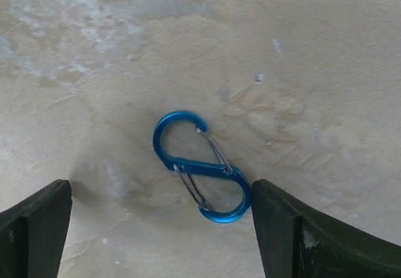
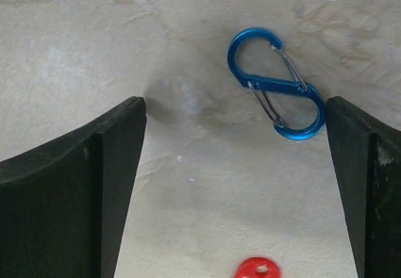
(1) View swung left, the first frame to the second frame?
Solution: yes
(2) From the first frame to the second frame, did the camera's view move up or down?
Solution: down
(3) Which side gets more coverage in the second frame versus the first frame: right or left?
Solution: left
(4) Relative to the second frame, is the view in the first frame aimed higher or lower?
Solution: higher
